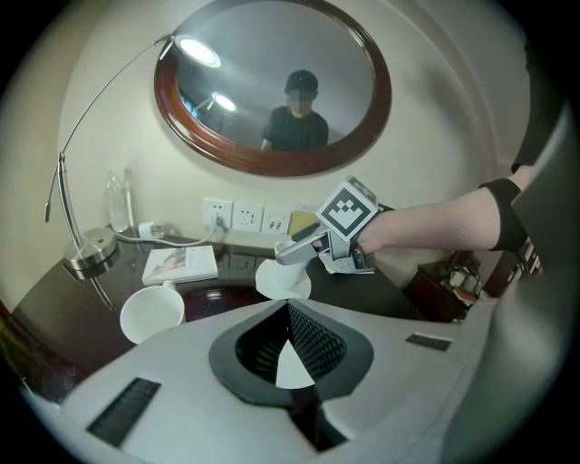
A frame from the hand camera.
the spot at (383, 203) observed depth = 50.2 cm.
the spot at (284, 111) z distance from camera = 31.2 cm.
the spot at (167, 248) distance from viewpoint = 32.1 cm.
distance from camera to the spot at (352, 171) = 42.9 cm.
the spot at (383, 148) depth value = 40.9 cm.
